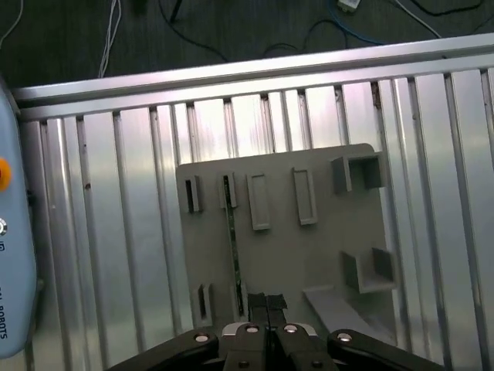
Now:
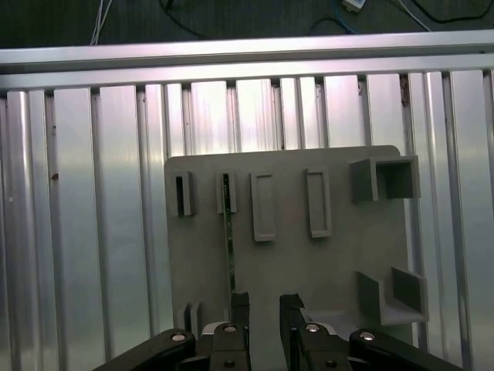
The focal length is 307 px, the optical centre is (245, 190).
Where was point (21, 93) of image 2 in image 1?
[58, 120]
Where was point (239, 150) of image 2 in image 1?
[237, 155]
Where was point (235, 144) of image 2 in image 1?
[233, 149]
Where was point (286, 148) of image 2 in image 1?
[276, 150]
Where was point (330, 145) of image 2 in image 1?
[314, 146]
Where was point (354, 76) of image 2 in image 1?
[331, 87]
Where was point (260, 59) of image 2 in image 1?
[250, 78]
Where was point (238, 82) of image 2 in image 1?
[232, 98]
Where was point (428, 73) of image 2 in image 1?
[396, 80]
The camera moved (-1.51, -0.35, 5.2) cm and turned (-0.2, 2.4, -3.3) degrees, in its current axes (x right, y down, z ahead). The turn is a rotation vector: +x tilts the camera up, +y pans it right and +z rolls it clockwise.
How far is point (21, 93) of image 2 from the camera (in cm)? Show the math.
In image 1: (58, 120)
Lens distortion: small
Corrected for the turn = (58, 120) rotated by (0.2, -2.4, 3.3) degrees = (44, 106)
Parallax in x = 44 - 21 = 23 px
Pixels from centre = 44 - 245 = -201 px
Depth = (focal length × move right - pixels from centre × move ahead) / parallax = (307 × (-1.51) - (-201) × 5.2) / 23 = (-463.57 - (-1045.2)) / 23 = 581.63 / 23 = 25.3 cm
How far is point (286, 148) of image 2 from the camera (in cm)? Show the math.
In image 1: (276, 150)
Lens distortion: small
Corrected for the turn = (276, 150) rotated by (0.2, -2.4, 3.3) degrees = (265, 151)
Parallax in x = 265 - 286 = -21 px
Pixels from centre = 265 - 245 = 20 px
Depth = (focal length × move right - pixels from centre × move ahead) / parallax = (307 × (-1.51) - 20 × 5.2) / (-21) = (-463.57 - 104) / (-21) = -567.57 / (-21) = 27.0 cm
